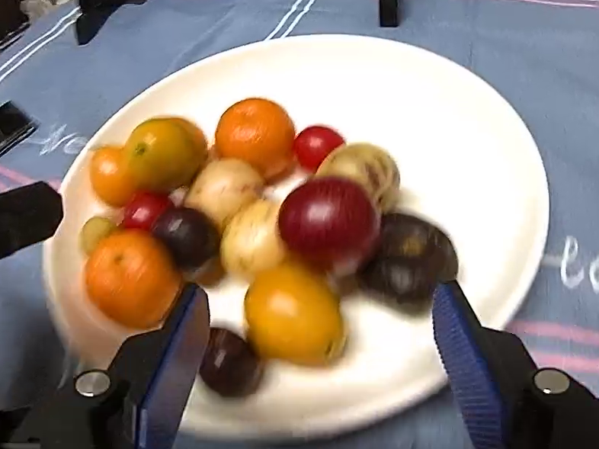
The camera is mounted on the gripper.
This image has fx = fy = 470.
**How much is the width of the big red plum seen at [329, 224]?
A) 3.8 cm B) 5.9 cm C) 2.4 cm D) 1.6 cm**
A)

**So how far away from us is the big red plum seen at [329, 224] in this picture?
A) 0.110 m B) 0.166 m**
B)

